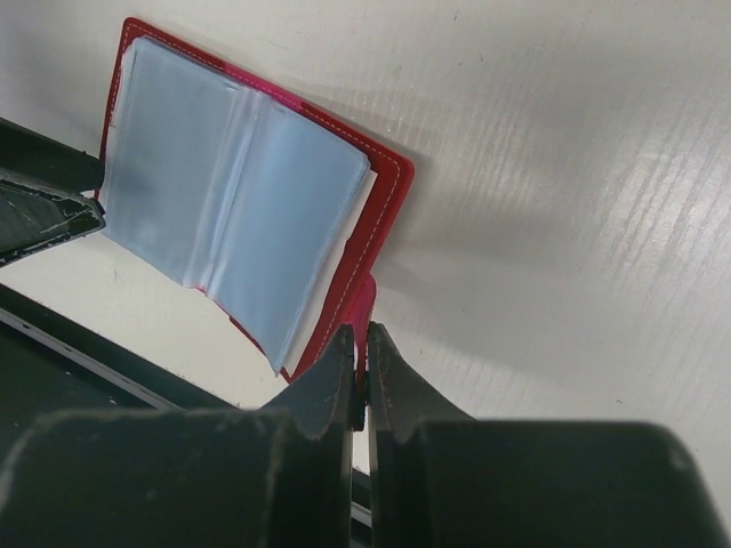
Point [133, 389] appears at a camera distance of 26 centimeters.
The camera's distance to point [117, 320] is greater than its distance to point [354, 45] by 9 centimeters.
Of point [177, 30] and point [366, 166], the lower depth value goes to point [366, 166].
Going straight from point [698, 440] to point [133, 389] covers 28 centimeters.
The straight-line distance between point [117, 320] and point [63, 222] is 10 centimeters.
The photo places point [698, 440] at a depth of 15 centimeters.
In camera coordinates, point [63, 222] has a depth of 17 centimeters.
